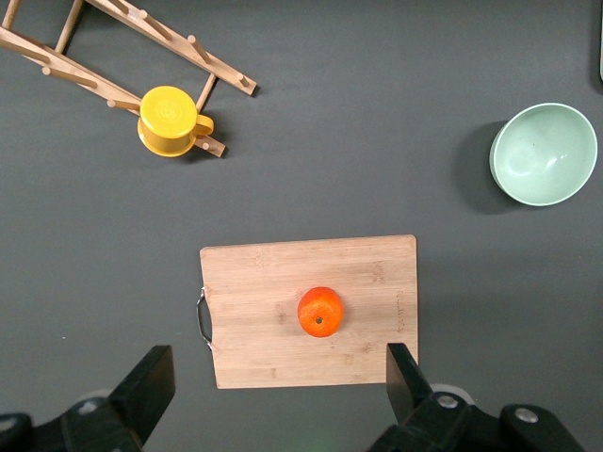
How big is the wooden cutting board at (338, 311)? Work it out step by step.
Physical size ≈ 32.6 cm
Opposite edges: (211, 319), (416, 307)
Size in pixels = √((416 − 211)² + (319 − 307)²) = 205 px
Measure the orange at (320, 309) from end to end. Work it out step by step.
Physical size ≈ 7.3 cm
Opposite edges: (320, 286), (320, 336)
Size in pixels = 336 − 286 = 50 px
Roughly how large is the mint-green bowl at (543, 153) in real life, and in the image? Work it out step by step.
Physical size ≈ 13.0 cm
Opposite edges: (511, 120), (579, 189)
Size in pixels = √((579 − 511)² + (189 − 120)²) = 97 px
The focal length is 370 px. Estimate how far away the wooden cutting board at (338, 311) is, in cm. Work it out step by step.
Depth = focal length × physical size / size in pixels = 370 × 32.6 / 205 = 58.8 cm
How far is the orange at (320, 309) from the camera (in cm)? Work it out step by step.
Depth = focal length × physical size / size in pixels = 370 × 7.3 / 50 = 54.0 cm
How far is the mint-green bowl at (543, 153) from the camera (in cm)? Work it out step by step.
Depth = focal length × physical size / size in pixels = 370 × 13.0 / 97 = 49.6 cm
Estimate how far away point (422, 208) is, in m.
0.555
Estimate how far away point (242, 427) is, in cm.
62.5
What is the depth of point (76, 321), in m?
0.608
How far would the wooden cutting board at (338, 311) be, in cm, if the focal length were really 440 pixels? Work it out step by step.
Depth = focal length × physical size / size in pixels = 440 × 32.6 / 205 = 70.0 cm
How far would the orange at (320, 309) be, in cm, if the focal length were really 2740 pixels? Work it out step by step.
Depth = focal length × physical size / size in pixels = 2740 × 7.3 / 50 = 400.0 cm
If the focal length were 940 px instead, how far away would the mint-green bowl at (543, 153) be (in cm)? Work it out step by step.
Depth = focal length × physical size / size in pixels = 940 × 13.0 / 97 = 126.0 cm
